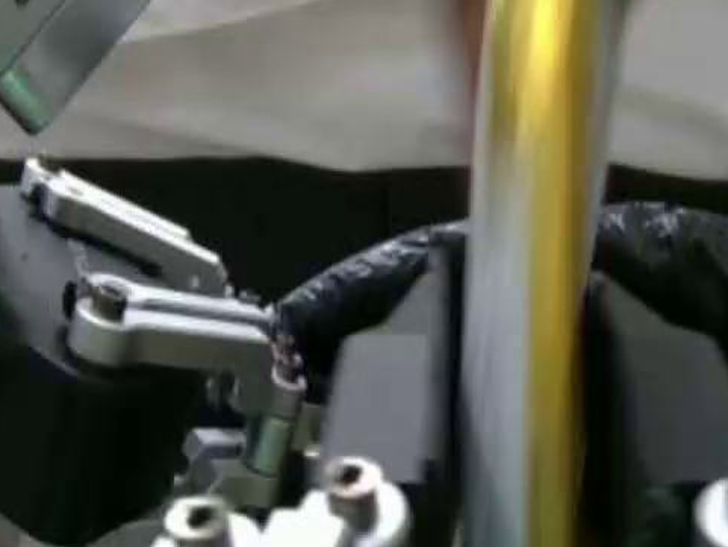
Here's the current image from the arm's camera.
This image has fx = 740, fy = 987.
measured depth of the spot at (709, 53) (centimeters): 38
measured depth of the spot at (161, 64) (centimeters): 45
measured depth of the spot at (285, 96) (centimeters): 44
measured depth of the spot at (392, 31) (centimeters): 42
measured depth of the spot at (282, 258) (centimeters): 50
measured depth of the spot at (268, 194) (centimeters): 48
